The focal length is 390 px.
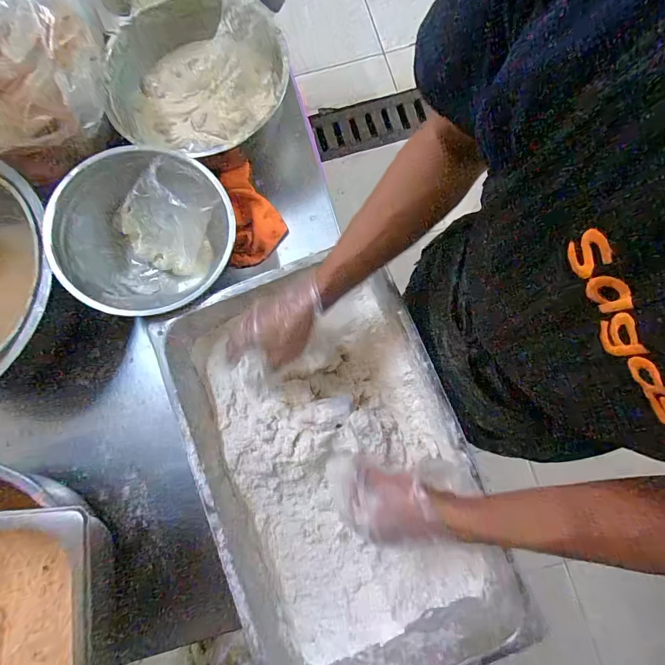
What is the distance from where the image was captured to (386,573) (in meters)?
0.543

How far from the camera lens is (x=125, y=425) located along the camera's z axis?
0.595 meters

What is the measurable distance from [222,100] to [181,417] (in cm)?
47.9

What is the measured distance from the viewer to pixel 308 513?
1.828ft

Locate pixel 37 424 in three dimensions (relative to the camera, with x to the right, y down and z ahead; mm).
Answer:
(-437, 137, 581)

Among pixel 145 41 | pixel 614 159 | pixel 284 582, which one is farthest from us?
pixel 145 41

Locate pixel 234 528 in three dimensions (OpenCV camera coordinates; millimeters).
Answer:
(-135, 268, 537)

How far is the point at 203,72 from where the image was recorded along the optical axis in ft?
2.000

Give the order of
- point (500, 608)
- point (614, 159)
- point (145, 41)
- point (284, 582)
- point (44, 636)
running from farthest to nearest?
1. point (145, 41)
2. point (284, 582)
3. point (500, 608)
4. point (44, 636)
5. point (614, 159)

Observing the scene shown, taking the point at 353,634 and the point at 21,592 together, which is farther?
the point at 353,634

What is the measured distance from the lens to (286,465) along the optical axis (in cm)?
53.5

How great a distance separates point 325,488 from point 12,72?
64.3cm

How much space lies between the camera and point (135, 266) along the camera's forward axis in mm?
602

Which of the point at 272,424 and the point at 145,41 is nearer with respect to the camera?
the point at 272,424

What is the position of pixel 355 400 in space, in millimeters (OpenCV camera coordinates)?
(34, 96, 560)

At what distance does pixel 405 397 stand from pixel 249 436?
8.93 inches

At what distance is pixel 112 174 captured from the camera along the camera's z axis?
53.2 cm

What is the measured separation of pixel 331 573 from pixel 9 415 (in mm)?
519

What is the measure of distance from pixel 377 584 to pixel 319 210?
0.562 m

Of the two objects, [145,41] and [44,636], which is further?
[145,41]

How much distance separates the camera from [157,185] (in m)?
0.518

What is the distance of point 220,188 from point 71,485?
1.569 ft

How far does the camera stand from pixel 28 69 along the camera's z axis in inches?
18.12
